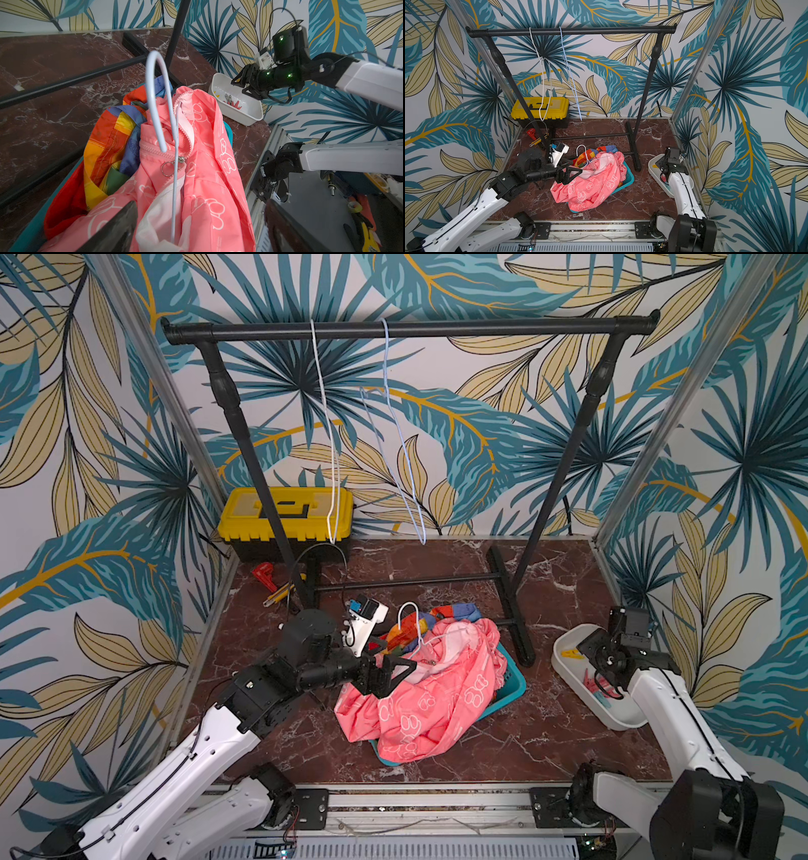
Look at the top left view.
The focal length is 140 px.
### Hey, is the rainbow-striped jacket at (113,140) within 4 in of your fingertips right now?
no

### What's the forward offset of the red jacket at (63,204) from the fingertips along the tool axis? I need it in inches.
approximately 2.1 in

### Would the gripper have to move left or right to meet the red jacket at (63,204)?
left

